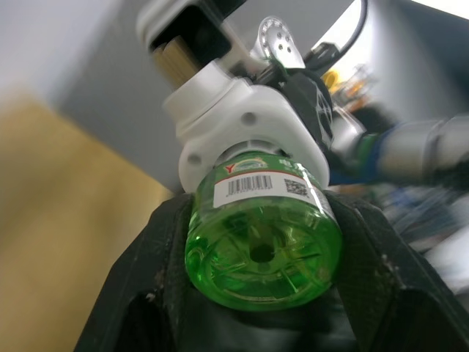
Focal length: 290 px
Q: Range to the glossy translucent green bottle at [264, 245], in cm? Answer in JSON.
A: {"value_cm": 7.7}
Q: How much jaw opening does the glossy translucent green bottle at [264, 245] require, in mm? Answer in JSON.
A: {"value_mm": 41}
